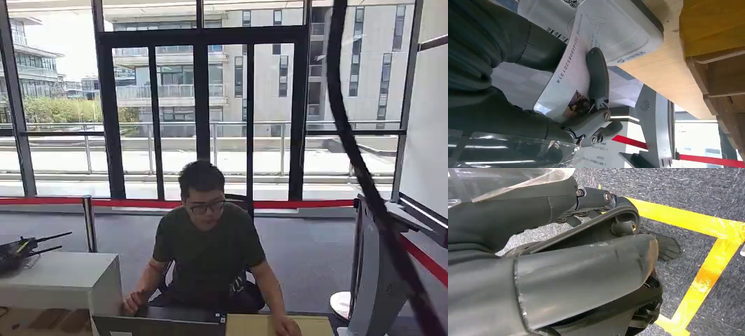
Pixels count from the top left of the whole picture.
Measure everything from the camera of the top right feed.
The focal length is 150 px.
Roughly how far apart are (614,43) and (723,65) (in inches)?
3.51

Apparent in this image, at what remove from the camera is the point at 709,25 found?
0.313ft

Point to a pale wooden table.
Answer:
(672, 69)

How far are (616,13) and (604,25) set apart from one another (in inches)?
0.63

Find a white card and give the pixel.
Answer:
(565,82)

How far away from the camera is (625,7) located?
11.6 centimetres

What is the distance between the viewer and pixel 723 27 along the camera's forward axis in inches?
3.50

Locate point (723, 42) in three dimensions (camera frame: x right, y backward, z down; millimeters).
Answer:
(72, -85, -24)

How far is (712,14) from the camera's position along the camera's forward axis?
0.320ft

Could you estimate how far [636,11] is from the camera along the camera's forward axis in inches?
4.74

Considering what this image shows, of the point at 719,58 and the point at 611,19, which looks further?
the point at 611,19

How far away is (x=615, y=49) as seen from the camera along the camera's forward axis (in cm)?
15.7

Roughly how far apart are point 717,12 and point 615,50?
8.6 cm

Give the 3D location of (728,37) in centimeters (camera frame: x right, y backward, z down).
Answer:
(7.4, -8.4, -2.7)

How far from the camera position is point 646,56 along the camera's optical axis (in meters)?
0.217

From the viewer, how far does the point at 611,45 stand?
0.152 metres

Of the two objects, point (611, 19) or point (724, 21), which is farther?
point (611, 19)
